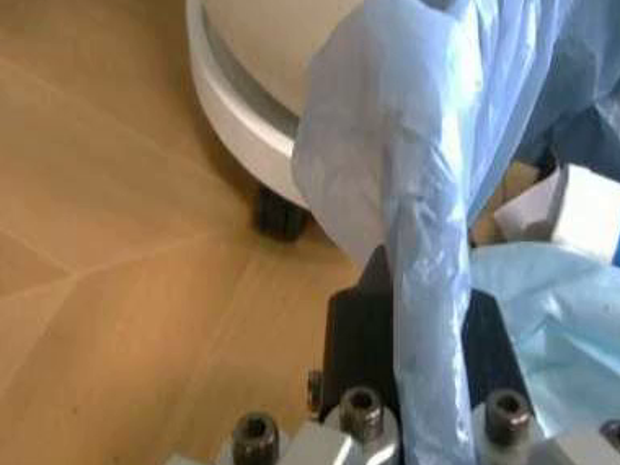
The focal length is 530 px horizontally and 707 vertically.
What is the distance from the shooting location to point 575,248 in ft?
0.554

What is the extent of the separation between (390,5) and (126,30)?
0.635 metres

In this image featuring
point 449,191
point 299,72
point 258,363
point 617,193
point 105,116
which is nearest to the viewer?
point 449,191

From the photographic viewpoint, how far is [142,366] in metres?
0.488

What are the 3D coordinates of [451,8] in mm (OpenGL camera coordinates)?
(32, 37, -118)

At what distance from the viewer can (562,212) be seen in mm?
170

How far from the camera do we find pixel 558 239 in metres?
0.171

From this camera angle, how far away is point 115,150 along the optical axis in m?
0.599

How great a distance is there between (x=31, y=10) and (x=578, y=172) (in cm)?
69.9

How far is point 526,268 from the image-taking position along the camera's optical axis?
0.550ft

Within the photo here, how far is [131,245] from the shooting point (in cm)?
54.6

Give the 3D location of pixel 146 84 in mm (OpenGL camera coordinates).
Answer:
(-190, 129, -648)

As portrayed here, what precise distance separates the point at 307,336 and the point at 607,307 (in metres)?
0.378

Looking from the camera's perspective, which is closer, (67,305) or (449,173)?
(449,173)

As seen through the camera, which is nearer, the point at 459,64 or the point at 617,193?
the point at 459,64

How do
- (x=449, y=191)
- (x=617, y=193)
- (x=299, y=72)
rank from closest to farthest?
(x=449, y=191) → (x=617, y=193) → (x=299, y=72)

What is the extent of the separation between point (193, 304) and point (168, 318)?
0.025 meters

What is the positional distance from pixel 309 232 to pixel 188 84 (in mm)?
212

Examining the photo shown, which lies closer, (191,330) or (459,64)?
(459,64)

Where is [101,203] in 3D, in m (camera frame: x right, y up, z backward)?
(-0.212, 0.022, -0.566)

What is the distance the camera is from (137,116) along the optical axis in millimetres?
624

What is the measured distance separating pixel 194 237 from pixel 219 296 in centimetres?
6.0

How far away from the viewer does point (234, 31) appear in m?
0.438
